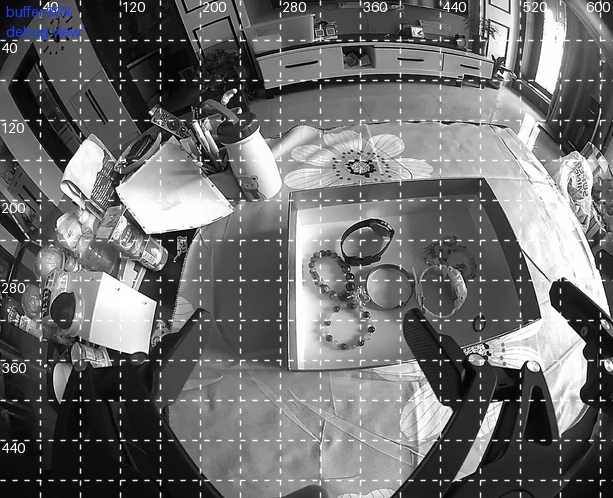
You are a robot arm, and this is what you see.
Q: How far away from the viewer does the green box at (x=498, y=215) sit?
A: ~230 millimetres
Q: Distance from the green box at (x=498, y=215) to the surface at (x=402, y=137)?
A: ~273 millimetres
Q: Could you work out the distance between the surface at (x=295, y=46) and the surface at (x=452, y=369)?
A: ~1837 millimetres
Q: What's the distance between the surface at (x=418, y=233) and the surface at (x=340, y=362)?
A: ~202 millimetres
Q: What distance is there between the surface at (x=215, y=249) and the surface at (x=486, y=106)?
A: ~2169 millimetres
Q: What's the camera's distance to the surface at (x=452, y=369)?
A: ~61 millimetres
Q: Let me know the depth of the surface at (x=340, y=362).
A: ~239 millimetres
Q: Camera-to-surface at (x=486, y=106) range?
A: ~1250 millimetres
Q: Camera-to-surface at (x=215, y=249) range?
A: ~351 millimetres
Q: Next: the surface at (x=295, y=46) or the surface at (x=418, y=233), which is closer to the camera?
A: The surface at (x=418, y=233)
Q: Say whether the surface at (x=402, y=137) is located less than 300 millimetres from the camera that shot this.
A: Nope
